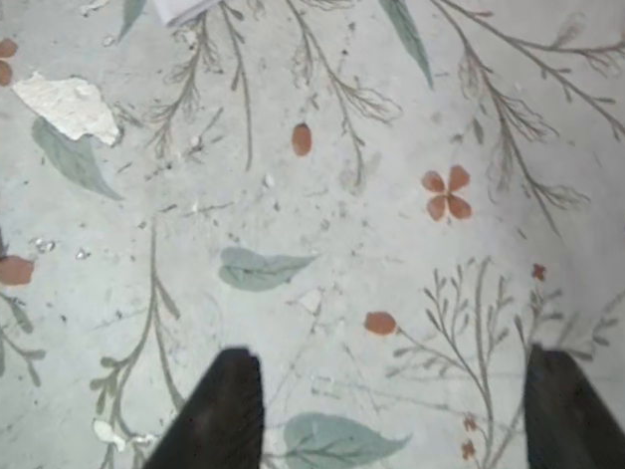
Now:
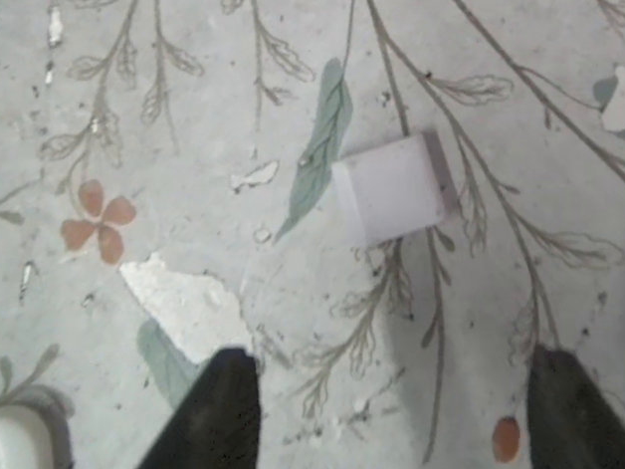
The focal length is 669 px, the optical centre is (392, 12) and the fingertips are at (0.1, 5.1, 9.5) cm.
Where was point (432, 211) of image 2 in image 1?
out of view
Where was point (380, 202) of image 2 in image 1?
out of view
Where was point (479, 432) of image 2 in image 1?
[282, 139]
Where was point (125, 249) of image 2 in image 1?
[14, 73]
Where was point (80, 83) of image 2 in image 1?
out of view
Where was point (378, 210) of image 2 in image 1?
out of view
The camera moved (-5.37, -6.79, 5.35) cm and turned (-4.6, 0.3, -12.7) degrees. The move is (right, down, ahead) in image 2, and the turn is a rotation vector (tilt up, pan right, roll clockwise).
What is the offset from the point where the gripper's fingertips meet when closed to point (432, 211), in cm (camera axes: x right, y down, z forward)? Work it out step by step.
Same point in image 1: out of view, so can't triangulate
Depth by eye ≈ 12.8 cm
Right of the camera ≈ 0.8 cm
Down from the camera ≈ 3.6 cm
From the fingertips = (right, down, depth) - fingertips = (0.8, 3.6, 12.8) - (0.1, 5.1, 9.5) = (0.7, -1.5, 3.3) cm
Between the fingers? no
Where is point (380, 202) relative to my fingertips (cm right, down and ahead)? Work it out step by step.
Same point in image 1: out of view, so can't triangulate
Depth by eye ≈ 12.7 cm
Right of the camera ≈ -0.2 cm
Down from the camera ≈ 3.4 cm
From the fingertips = (right, down, depth) - fingertips = (-0.2, 3.4, 12.7) - (0.1, 5.1, 9.5) = (-0.3, -1.7, 3.2) cm
Between the fingers? no
